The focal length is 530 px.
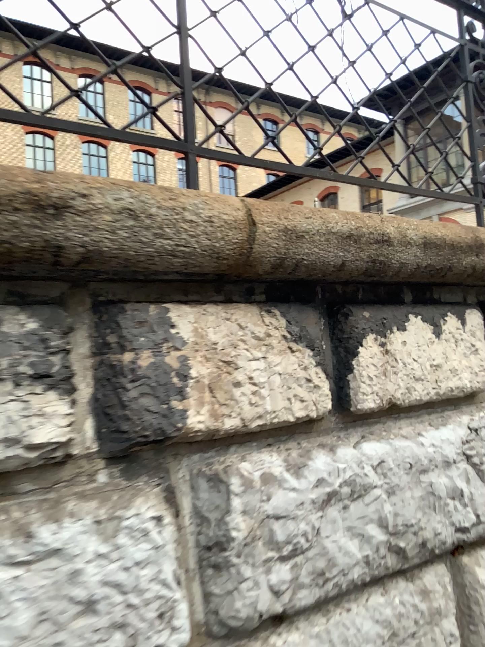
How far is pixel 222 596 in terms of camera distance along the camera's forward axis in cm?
125

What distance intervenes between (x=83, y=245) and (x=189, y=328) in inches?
13.5

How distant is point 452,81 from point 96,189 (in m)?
1.72

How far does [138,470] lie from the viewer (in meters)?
1.22

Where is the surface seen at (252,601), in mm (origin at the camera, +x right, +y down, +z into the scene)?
(26, 666, 1249)

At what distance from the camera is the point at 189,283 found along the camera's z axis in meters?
1.36

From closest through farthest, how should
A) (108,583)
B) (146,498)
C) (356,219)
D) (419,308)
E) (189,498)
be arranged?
(108,583) → (146,498) → (189,498) → (356,219) → (419,308)

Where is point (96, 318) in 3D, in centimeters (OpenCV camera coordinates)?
(-32, 0, 119)

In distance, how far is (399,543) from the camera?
1522 mm

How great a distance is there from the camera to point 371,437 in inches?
63.7

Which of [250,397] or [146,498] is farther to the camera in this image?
[250,397]

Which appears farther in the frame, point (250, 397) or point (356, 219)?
point (356, 219)

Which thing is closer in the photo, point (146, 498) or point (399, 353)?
point (146, 498)

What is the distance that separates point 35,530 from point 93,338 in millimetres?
400

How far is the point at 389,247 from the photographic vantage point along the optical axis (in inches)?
60.1

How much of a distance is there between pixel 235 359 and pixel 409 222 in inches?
26.9

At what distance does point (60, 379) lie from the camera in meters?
1.09

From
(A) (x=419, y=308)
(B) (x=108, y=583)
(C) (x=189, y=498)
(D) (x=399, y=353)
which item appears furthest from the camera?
(A) (x=419, y=308)

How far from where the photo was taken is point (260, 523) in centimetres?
129

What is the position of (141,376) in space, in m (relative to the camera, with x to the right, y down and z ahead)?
(-0.22, 0.13, 1.19)

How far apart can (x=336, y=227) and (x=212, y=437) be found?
2.04 feet

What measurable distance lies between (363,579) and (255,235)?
97cm

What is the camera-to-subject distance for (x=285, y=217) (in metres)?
1.29
